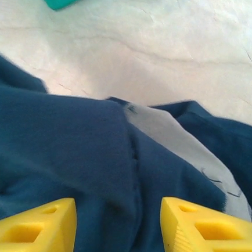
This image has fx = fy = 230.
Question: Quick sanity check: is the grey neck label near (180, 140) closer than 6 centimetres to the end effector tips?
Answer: No

